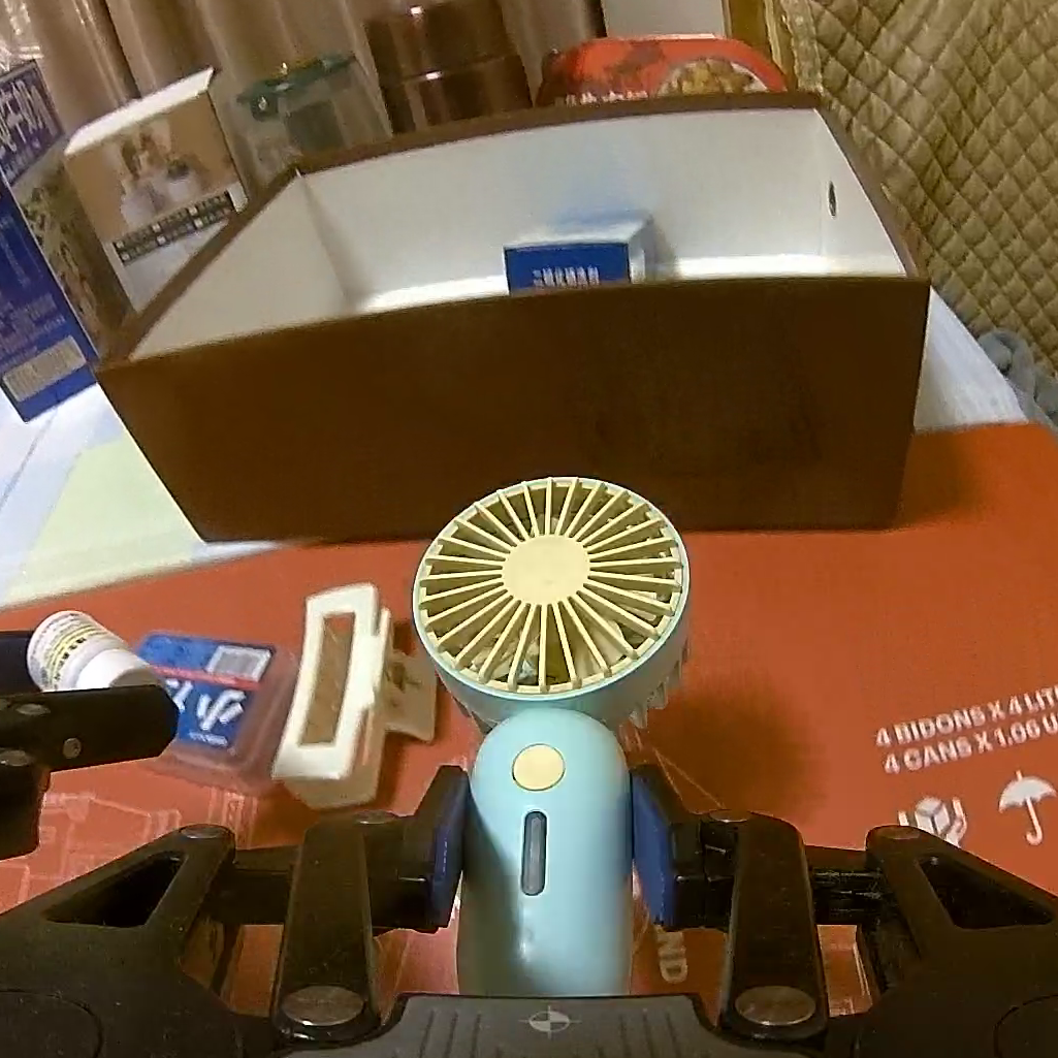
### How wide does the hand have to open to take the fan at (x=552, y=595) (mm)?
Around 54 mm, I'd say.

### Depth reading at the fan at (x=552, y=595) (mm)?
I'd estimate 149 mm.

